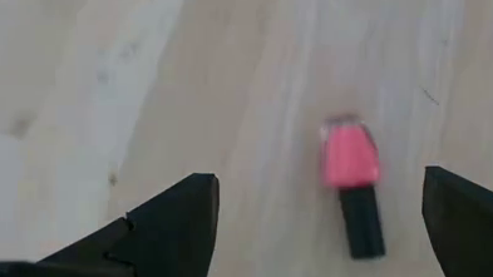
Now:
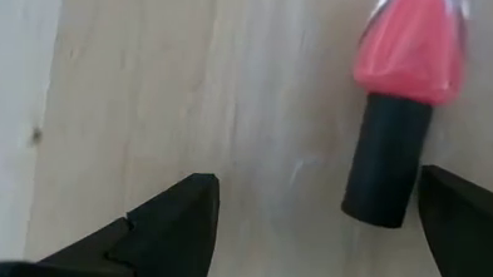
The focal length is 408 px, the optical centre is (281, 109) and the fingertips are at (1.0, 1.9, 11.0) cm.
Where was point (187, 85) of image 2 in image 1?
[218, 162]
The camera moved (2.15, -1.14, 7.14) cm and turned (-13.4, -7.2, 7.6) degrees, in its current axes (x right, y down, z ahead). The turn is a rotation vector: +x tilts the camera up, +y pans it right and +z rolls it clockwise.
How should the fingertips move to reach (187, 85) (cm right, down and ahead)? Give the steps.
Match in image 1: (218, 162)
Lens distortion: small
Corrected for the turn = (218, 162) rotated by (13.4, 7.2, -7.6) degrees = (271, 71)
Disparity in x = 271 - 187 = 84 px
Pixels from centre = 271 - 281 = -10 px
Depth = (focal length * move right - pixels from centre * move ahead) / disparity = (408 * 2.15 - (-10) * 7.14) / 84 = (877.2 - (-71.4)) / 84 = 948.6 / 84 = 11.3 cm
Right of the camera = (x - centre x) * depth / focal length = (187 - 281) * 11.3 / 408 = -2.6 cm
Down from the camera = (y - centre y) * depth / focal length = (85 - 109) * 11.3 / 408 = -0.7 cm
Offset = (right, down, depth) - fingertips = (-2.6, -0.7, 11.3) - (1.0, 1.9, 11.0) = (-3.6, -2.6, 0.3) cm
Between the fingers? no
